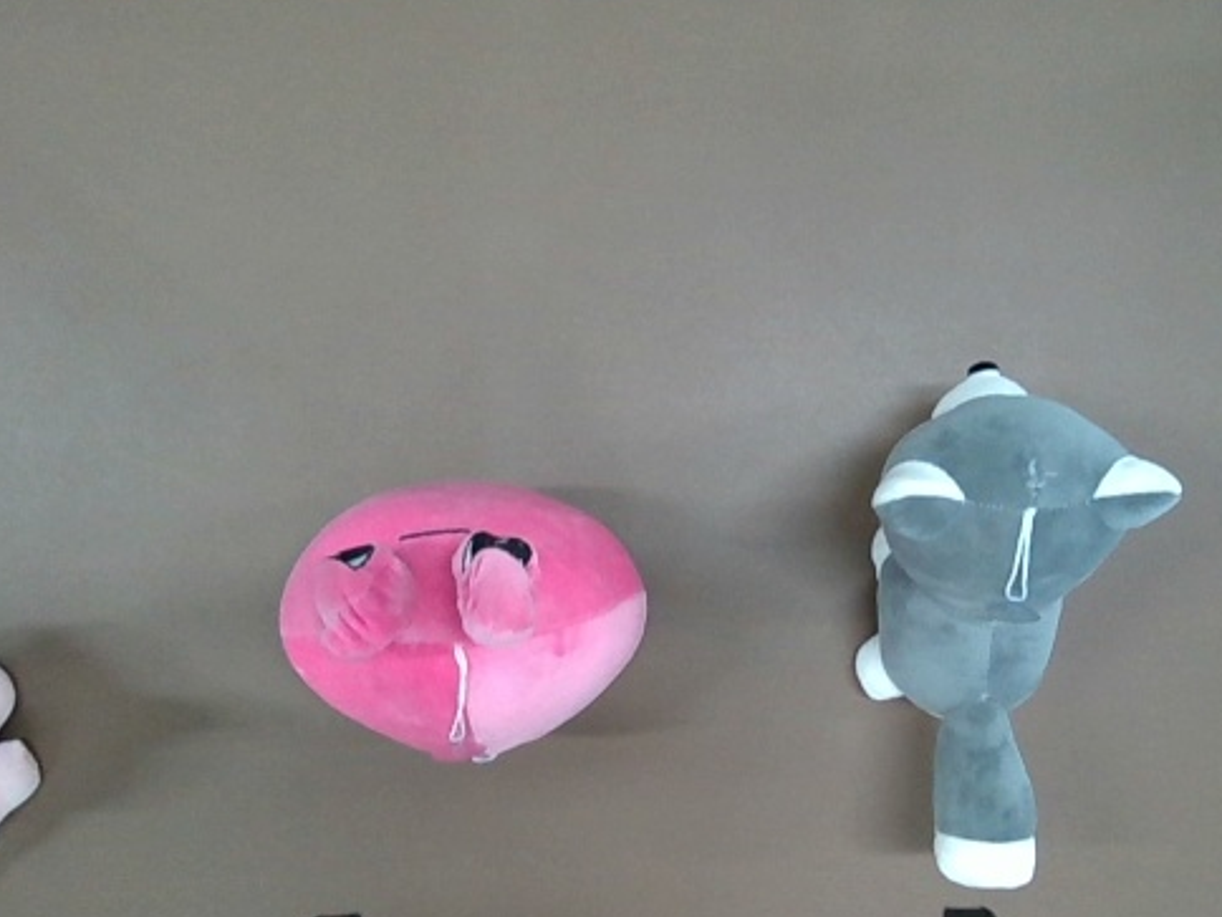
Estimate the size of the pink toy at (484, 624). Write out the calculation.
Actual size ≈ 16.5 cm
Endpoints: (313, 539), (607, 685)
Size in pixels = √((607 - 313)² + (685 - 539)²) = 328 px
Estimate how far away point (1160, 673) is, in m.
0.611
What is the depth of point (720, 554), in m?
0.602
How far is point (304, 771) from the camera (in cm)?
61.5
